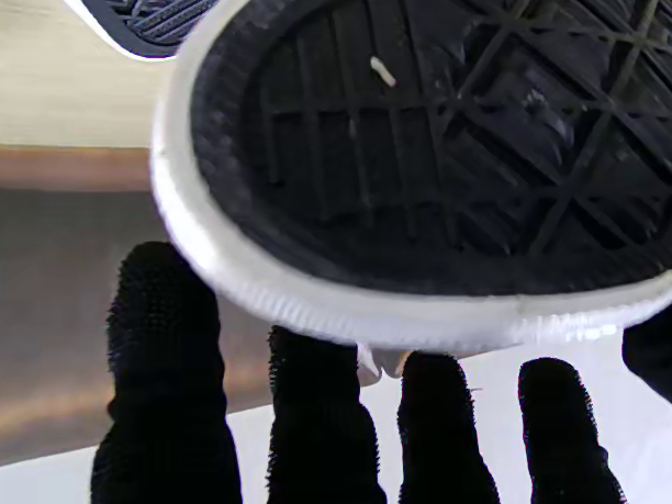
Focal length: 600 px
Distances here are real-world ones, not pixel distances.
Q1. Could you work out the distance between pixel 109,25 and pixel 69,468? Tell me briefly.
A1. Going straight from pixel 109,25 to pixel 69,468 covers 33 cm.

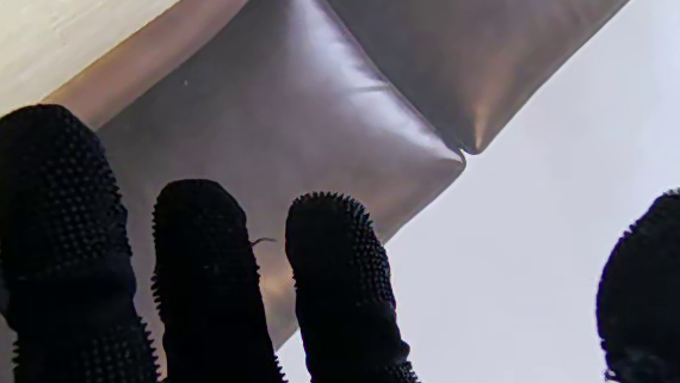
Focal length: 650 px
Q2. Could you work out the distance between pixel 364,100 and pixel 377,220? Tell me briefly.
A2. Going straight from pixel 364,100 to pixel 377,220 covers 9 cm.

